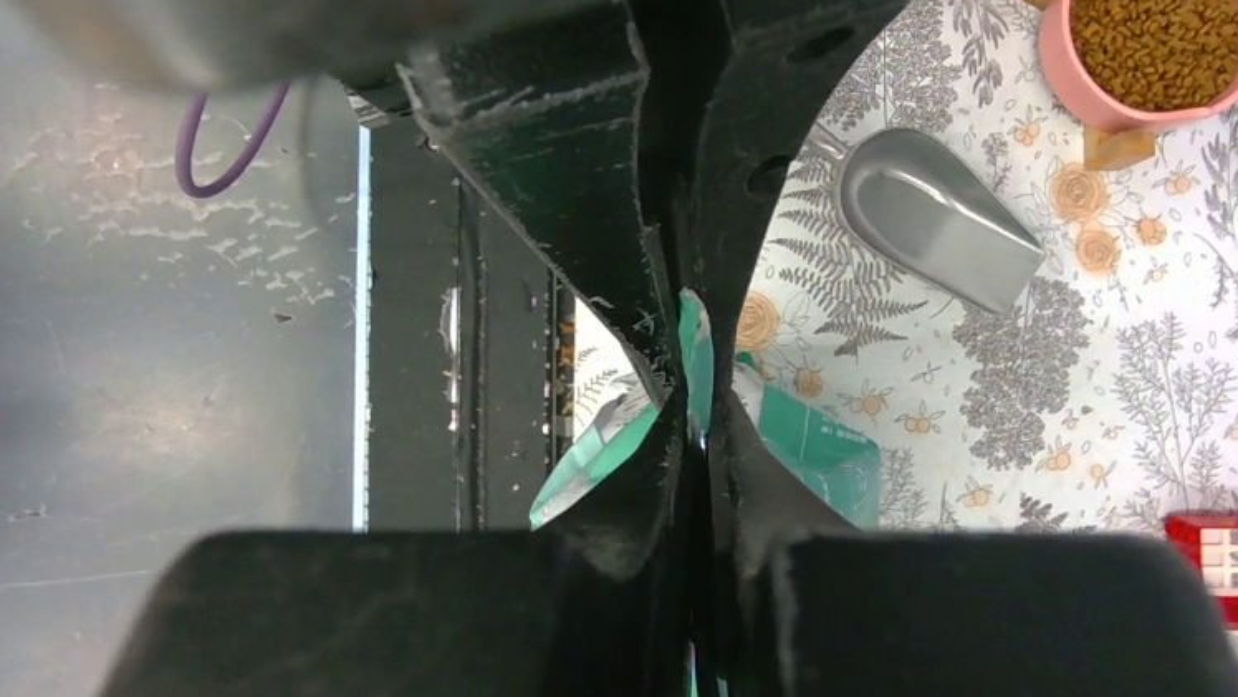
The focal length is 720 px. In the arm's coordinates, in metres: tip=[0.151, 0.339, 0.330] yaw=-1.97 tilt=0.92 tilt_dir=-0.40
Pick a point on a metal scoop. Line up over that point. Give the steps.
Metal scoop: at (922, 212)
Going straight down, the gripper lands at: (711, 364)
Error right in the image ≈ 0.139 m
Error up in the image ≈ 0.099 m
Image right, in the arm's axes = (cos(yaw), sin(yaw)) = (cos(-1.97), sin(-1.97)) = (-0.389, -0.921)
Image up, in the arm's axes = (-sin(yaw), cos(yaw)) = (0.921, -0.389)
Move = error right × image right + error up × image up = 0.139 × (-0.389, -0.921) + 0.099 × (0.921, -0.389) = (0.037, -0.167) m
Goal = tip + move = (0.151, 0.339) + (0.037, -0.167) = (0.188, 0.172) m
Distance to move = √(0.037² + (-0.167)²) = 0.171 m
Lined up before the move (within 0.02 m)? 0.171 ≥ 0.02, so no
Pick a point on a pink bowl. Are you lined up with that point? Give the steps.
Pink bowl: at (1070, 80)
Going straight down, the gripper lands at: (711, 364)
Error right in the image ≈ 0.221 m
Error up in the image ≈ 0.175 m
Image right, in the arm's axes = (cos(yaw), sin(yaw)) = (cos(-1.97), sin(-1.97)) = (-0.389, -0.921)
Image up, in the arm's axes = (-sin(yaw), cos(yaw)) = (0.921, -0.389)
Move = error right × image right + error up × image up = 0.221 × (-0.389, -0.921) + 0.175 × (0.921, -0.389) = (0.075, -0.272) m
Goal = tip + move = (0.151, 0.339) + (0.075, -0.272) = (0.226, 0.067) m
Distance to move = √(0.075² + (-0.272)²) = 0.282 m
Lined up (within 0.02 m)? 0.282 ≥ 0.02, so no
